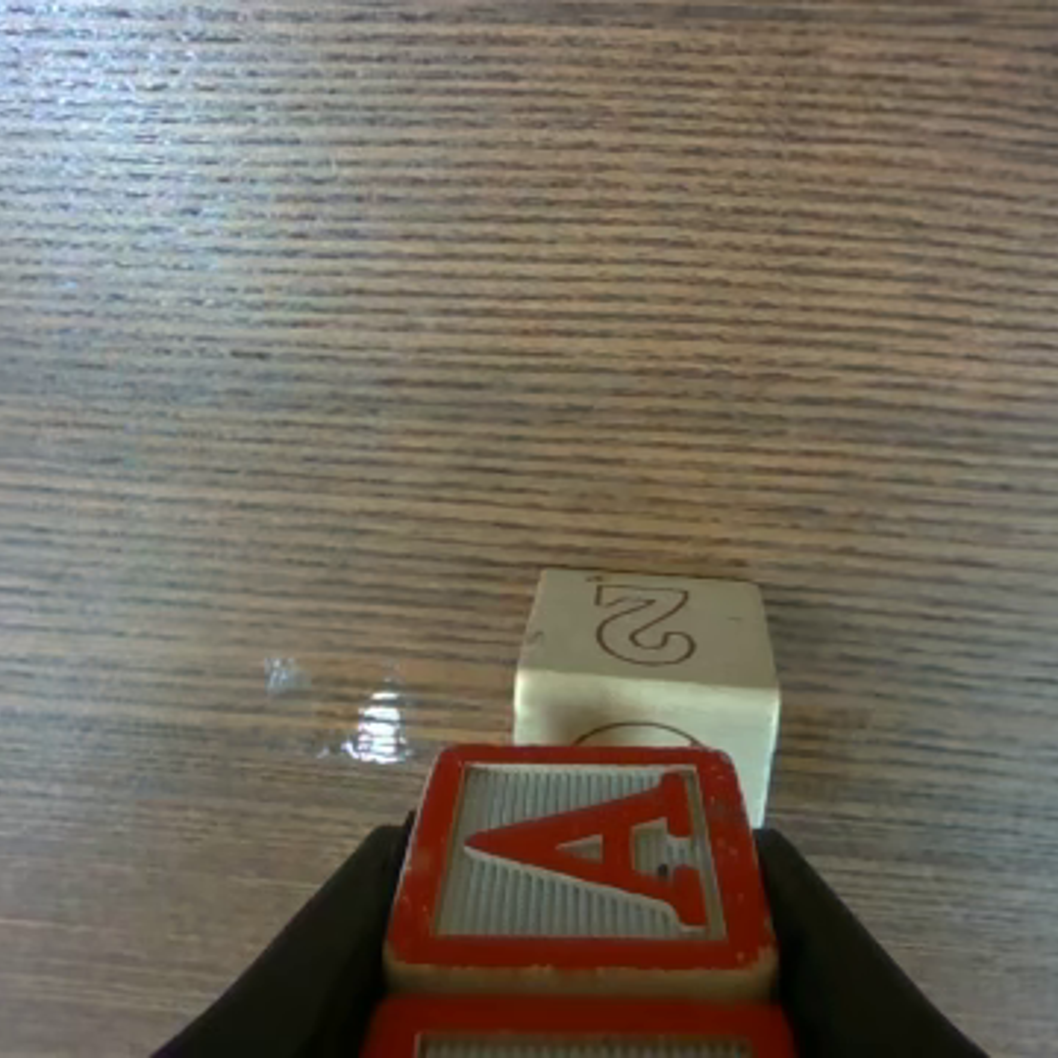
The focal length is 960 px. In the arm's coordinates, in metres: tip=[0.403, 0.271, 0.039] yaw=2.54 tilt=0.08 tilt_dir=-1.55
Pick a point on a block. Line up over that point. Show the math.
Block: at (648, 665)
Going straight down, the gripper lands at: (601, 648)
Error right in the picture: about 0.006 m
Error up in the picture: about 0.012 m
Picture right, in the arm's axes = (cos(yaw), sin(yaw)) = (cos(2.54), sin(2.54)) = (-0.824, 0.566)
Picture up, in the arm's axes = (-sin(yaw), cos(yaw)) = (-0.566, -0.824)
Move = error right * picture right + error up * picture up = 0.006 * (-0.824, 0.566) + 0.012 * (-0.566, -0.824) = (-0.012, -0.006) m
Goal = tip + move = (0.403, 0.271) + (-0.012, -0.006) = (0.391, 0.265) m
Distance to move = sqrt((-0.012)^2 + (-0.006)^2) = 0.013 m
Already lined up (within 0.02 m)? 0.013 < 0.02, so yes
